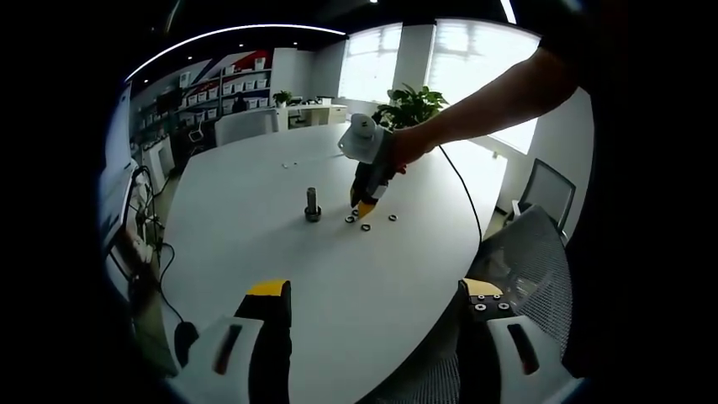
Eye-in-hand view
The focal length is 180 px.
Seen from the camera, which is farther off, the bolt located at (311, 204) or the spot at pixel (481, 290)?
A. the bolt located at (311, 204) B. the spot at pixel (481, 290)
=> A
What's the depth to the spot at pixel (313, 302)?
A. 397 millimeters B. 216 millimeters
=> B
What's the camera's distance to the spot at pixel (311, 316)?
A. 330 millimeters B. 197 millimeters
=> B
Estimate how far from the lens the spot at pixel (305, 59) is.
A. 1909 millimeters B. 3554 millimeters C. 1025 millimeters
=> B
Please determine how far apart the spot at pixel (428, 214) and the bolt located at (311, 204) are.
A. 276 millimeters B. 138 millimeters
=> A
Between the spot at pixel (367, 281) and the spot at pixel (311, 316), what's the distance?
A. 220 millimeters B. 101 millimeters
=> B
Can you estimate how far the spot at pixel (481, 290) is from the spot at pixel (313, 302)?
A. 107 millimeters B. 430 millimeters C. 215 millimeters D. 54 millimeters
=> C
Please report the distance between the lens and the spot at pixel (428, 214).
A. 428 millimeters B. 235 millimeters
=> A
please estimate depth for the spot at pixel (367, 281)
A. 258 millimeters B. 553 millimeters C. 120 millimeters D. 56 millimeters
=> A
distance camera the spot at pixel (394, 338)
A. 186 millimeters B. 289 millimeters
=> A
